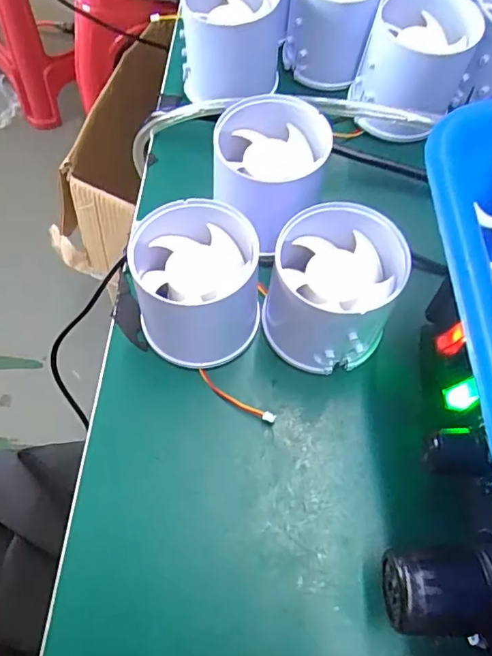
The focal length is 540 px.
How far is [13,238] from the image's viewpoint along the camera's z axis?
188.4 cm

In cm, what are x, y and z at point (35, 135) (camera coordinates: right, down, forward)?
(-55.5, -50.4, 141.6)

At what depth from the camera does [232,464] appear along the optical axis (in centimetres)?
22.6

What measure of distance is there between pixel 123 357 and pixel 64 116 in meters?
1.29

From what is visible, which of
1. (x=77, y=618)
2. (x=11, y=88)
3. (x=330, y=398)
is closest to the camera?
(x=77, y=618)

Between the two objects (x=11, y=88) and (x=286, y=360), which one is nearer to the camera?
(x=286, y=360)

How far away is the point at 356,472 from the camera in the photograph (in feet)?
0.74

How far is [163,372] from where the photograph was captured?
0.25 m

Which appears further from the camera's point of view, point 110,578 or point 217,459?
point 217,459

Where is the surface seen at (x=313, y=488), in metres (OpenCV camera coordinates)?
(0.028, 0.067, 0.222)

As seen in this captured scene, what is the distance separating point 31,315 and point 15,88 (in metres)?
0.89

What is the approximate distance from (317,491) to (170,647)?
0.270ft

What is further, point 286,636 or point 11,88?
point 11,88

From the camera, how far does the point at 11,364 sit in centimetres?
104.3

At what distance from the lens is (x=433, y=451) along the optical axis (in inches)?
7.59

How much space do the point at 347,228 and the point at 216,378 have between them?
3.45 inches

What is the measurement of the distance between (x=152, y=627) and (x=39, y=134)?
1445 millimetres

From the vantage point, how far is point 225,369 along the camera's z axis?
9.80 inches

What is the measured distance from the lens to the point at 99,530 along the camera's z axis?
209mm

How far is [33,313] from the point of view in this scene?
6.657ft

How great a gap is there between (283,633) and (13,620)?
0.654 ft

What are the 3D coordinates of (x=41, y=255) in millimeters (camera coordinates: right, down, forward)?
(-732, -255, 1903)

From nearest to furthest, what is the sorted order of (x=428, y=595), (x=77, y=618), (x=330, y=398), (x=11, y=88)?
1. (x=428, y=595)
2. (x=77, y=618)
3. (x=330, y=398)
4. (x=11, y=88)
